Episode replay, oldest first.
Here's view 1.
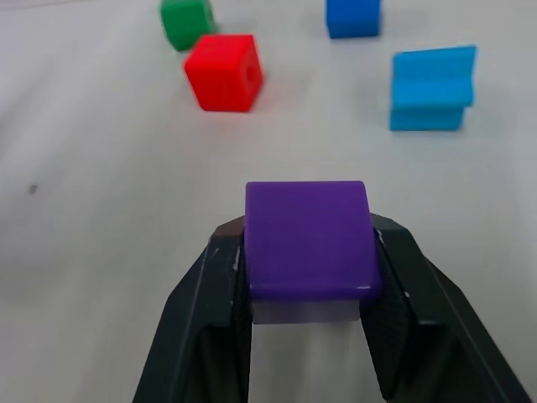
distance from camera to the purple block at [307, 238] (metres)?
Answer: 0.073 metres.
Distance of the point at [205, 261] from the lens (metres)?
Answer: 0.066 metres.
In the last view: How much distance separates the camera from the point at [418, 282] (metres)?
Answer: 0.061 metres.
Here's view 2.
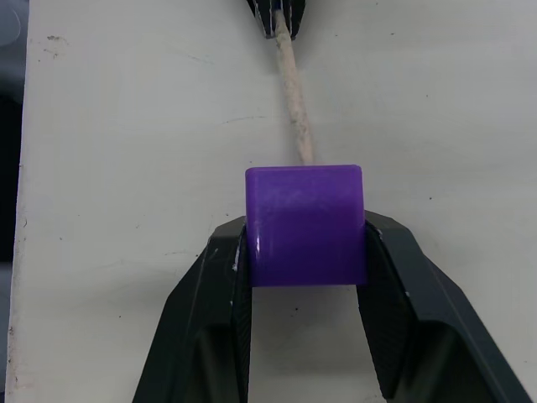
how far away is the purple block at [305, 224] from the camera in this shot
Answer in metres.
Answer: 0.080 metres.
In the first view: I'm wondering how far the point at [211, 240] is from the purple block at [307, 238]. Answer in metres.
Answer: 0.021 metres.
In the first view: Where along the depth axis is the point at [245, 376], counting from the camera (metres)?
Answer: 0.066 metres.
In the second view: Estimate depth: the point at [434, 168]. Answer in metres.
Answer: 0.112 metres.
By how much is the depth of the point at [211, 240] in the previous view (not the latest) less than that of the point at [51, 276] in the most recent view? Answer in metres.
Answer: 0.033 metres.
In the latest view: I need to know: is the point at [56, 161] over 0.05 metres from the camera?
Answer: Yes.
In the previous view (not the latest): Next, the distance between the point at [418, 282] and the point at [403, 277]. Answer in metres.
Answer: 0.003 metres.
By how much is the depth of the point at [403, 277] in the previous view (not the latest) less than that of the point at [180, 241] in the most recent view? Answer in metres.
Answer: 0.046 metres.
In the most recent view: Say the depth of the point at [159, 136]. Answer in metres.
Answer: 0.115 metres.
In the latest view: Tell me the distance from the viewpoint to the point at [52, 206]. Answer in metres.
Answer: 0.109 metres.
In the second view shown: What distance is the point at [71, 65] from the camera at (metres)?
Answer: 0.122 metres.
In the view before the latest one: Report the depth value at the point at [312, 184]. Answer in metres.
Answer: 0.081 metres.
